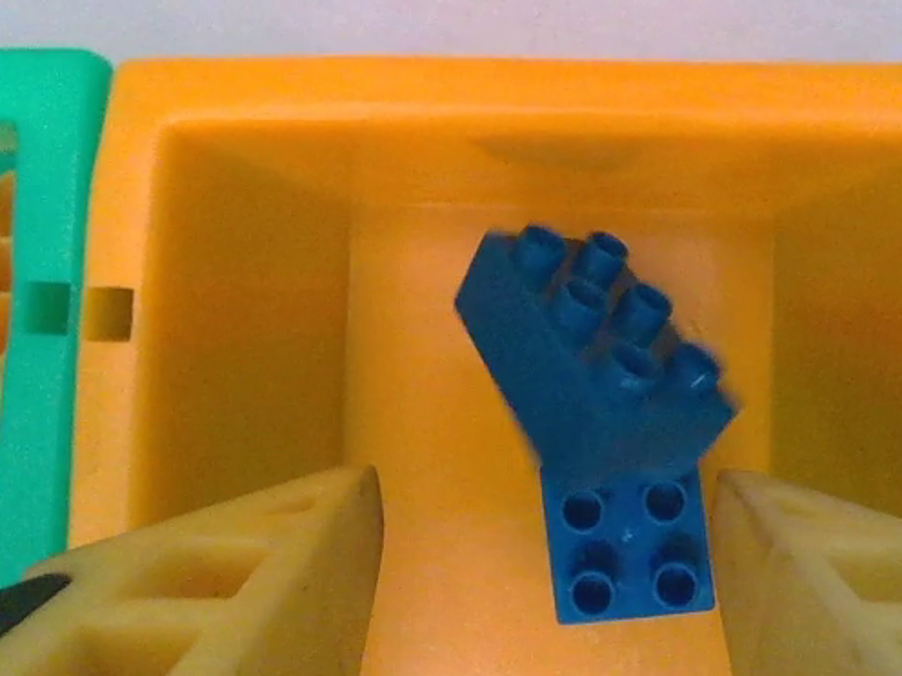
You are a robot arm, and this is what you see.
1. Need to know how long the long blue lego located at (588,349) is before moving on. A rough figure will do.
51 mm
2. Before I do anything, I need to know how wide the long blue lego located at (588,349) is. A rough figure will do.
32 mm
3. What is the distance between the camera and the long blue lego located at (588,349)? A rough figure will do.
116 mm
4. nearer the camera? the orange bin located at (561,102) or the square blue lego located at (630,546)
the orange bin
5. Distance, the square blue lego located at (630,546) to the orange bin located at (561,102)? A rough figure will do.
88 mm
